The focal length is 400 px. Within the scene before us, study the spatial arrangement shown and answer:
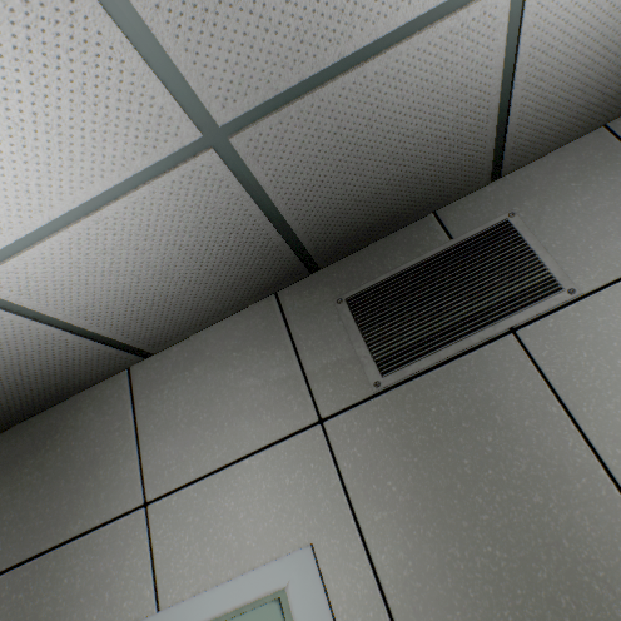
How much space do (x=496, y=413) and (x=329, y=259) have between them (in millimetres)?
1011

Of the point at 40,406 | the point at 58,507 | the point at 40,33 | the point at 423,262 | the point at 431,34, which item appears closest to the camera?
the point at 40,33

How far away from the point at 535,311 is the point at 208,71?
1515mm

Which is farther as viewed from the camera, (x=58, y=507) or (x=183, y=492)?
(x=58, y=507)

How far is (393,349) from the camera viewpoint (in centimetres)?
181

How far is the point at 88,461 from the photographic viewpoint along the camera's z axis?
2154 mm

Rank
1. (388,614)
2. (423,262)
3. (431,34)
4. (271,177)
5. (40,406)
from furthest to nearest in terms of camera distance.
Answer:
(40,406) > (423,262) > (388,614) > (271,177) > (431,34)

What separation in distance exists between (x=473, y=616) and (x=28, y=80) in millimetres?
2048

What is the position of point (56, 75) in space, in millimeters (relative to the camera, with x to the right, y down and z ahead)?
(-589, -549, 920)

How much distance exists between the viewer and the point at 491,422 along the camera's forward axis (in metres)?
1.60

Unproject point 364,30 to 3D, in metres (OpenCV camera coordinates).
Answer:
(0.15, -0.78, 1.05)

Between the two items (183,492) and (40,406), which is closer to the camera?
(183,492)

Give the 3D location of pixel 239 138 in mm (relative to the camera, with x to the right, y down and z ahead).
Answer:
(-219, -540, 1224)

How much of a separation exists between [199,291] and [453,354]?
1.17 metres

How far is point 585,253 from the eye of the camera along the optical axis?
168 centimetres

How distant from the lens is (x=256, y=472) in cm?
185

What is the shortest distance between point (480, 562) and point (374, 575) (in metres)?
0.38

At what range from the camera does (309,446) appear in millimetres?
1804

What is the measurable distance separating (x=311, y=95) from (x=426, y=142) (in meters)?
0.56

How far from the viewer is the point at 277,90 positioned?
44.3 inches

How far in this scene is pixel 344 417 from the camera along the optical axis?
5.89 ft

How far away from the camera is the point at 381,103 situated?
4.20 ft

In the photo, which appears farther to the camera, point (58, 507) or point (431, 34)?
point (58, 507)
